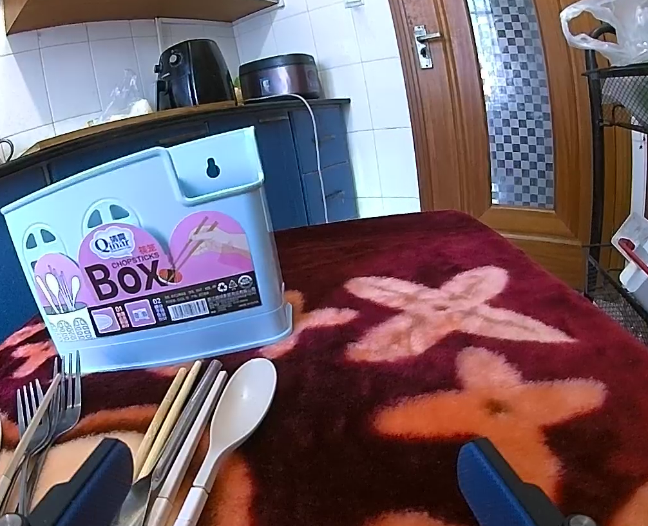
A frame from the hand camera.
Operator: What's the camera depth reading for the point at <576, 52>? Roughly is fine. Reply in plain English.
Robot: 1.0 m, roughly.
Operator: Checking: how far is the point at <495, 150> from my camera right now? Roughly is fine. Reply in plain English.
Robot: It's 1.4 m away.
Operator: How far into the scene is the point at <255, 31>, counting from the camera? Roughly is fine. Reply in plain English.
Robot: 1.6 m.
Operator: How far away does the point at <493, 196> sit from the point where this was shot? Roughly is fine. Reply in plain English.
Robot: Looks like 1.4 m.
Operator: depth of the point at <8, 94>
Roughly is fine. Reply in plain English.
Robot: The depth is 0.9 m.
